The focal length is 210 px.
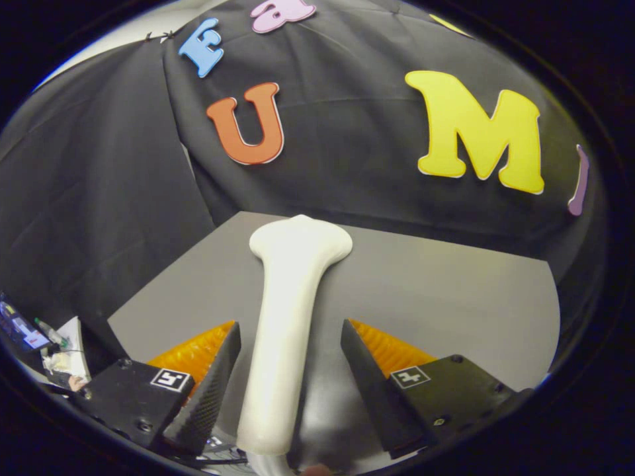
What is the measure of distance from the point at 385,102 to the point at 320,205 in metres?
0.397

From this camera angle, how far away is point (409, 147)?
427 mm

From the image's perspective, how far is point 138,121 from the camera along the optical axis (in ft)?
1.368

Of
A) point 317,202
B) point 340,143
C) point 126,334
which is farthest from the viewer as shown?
point 317,202

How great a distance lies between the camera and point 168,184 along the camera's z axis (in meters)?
0.628

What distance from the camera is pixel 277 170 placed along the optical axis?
61.4 centimetres

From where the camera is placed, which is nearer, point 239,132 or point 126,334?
point 126,334

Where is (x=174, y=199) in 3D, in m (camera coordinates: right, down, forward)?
(-0.539, -0.174, 0.670)

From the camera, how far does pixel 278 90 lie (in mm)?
428

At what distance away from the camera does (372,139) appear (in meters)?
0.450

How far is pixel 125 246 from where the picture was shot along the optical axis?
536mm

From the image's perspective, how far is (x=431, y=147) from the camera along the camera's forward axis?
396 millimetres

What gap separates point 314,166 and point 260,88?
31.7cm

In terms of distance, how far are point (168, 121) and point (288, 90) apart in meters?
0.487

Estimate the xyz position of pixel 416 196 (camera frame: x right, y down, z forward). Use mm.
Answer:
(259, -122, 502)

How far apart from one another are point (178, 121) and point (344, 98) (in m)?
0.606

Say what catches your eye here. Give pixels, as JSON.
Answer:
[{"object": "white garment steamer", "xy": [286, 310]}, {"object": "grey table", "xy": [446, 291]}]

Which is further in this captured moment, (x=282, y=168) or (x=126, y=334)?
(x=282, y=168)
